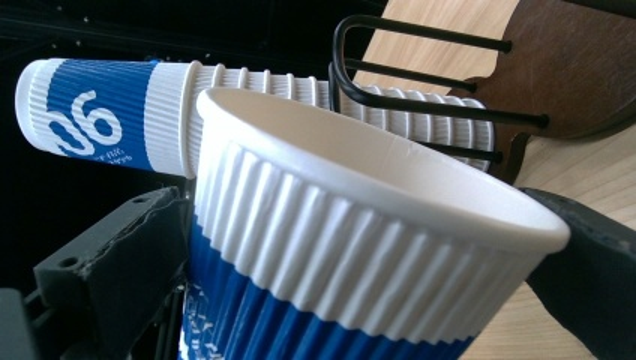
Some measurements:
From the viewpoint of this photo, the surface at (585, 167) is 172mm away.
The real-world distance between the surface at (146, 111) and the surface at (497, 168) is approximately 223mm.
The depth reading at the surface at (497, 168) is 220mm.
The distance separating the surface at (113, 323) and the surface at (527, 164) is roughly 231mm.
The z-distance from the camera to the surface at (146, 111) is 182mm.
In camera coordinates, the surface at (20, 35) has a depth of 1169mm.
